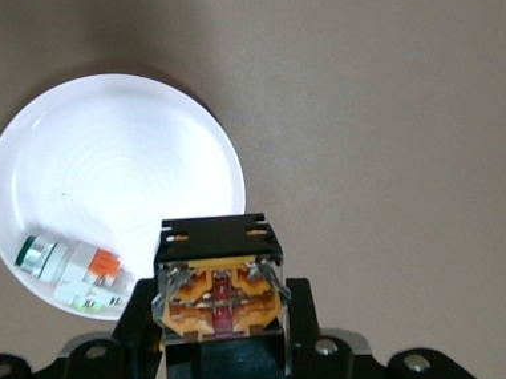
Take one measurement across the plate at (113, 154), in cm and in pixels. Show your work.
True span ≈ 18.0 cm
Edges: (6, 267), (198, 105)
Apparent span = √((198 − 6)² + (267 − 105)²) = 251 px
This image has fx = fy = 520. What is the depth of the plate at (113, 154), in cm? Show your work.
Depth = focal length × true span ÷ apparent span = 520 × 18.0 ÷ 251 = 37.3 cm
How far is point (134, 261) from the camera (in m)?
0.394
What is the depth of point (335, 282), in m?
0.419
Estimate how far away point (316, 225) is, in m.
0.409
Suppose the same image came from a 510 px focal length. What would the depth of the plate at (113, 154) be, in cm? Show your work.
Depth = focal length × true span ÷ apparent span = 510 × 18.0 ÷ 251 = 36.6 cm
